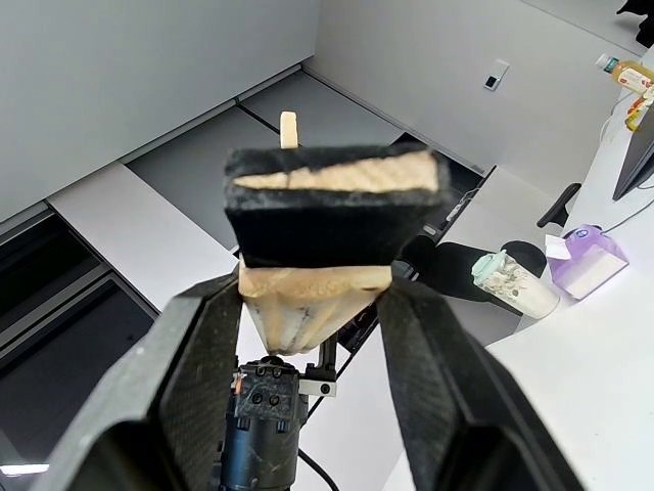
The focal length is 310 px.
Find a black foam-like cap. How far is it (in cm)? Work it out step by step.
Pixel: (287, 227)
Edge pixels: (225, 210), (438, 203)
Apparent size = √((438 − 225)² + (210 − 203)²) = 213 px
Real size ≈ 4.6 cm
Depth = focal length × real size ÷ apparent size = 310 × 4.6 ÷ 213 = 6.7 cm
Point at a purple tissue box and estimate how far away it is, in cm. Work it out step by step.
Pixel: (598, 260)
Edge pixels: (566, 239), (600, 283)
Apparent size = √((600 − 566)² + (283 − 239)²) = 56 px
Real size ≈ 9.7 cm
Depth = focal length × real size ÷ apparent size = 310 × 9.7 ÷ 56 = 53.7 cm
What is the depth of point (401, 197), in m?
0.07
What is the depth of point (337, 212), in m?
0.07
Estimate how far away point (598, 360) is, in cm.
41.3
